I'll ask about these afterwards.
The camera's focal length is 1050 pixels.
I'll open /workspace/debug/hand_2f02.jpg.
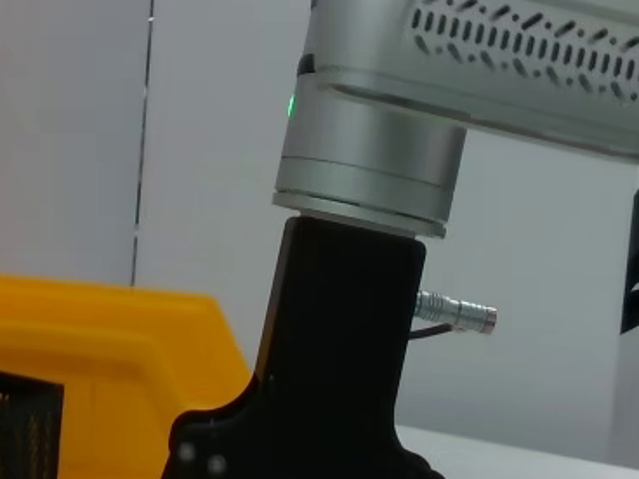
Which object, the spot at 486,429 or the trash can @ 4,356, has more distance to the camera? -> spot at 486,429
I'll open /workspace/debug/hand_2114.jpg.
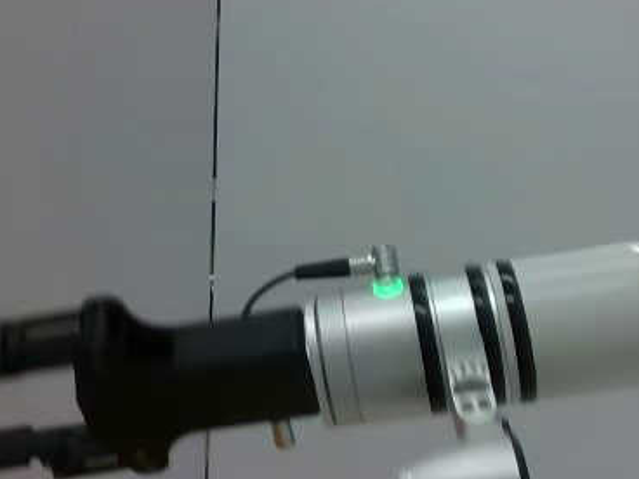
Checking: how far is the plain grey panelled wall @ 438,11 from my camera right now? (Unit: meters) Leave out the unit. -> 0.957
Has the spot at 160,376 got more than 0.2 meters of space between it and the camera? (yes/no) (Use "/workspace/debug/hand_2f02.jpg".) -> yes
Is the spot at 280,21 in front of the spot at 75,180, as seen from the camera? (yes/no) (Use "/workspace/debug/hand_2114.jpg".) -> no
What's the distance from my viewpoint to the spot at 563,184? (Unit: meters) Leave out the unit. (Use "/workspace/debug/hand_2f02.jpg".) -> 0.863
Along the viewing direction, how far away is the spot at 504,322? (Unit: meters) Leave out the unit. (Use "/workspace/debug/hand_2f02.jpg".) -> 0.874
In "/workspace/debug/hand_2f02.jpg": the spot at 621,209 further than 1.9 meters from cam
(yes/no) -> no
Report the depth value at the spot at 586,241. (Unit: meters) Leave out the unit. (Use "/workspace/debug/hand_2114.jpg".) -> 0.897
